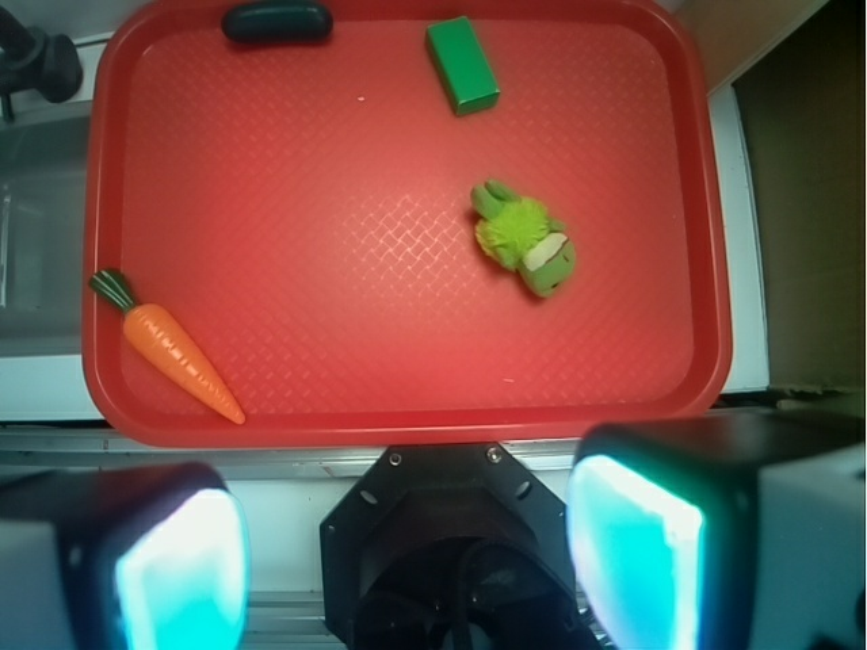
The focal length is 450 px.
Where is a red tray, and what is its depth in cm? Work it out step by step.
Position in the image: (408, 423)
Endpoints: (86, 224), (721, 224)
Apparent size = 721 - 86 = 635 px
True size ≈ 40.9 cm
Distance = focal length * true size / apparent size = 450 * 40.9 / 635 = 29.0 cm
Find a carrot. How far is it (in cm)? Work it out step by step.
Position in the image: (174, 352)
Endpoints: (96, 275), (243, 422)
Apparent size = sqrt((243 - 96)^2 + (422 - 275)^2) = 208 px
True size ≈ 12.4 cm
Distance = focal length * true size / apparent size = 450 * 12.4 / 208 = 26.8 cm
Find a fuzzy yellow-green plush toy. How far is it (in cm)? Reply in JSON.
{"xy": [524, 241], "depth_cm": 25.4}
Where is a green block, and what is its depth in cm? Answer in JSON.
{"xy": [461, 65], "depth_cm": 28.0}
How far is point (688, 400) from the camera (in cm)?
27.5
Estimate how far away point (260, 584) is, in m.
0.270
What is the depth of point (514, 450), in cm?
27.8
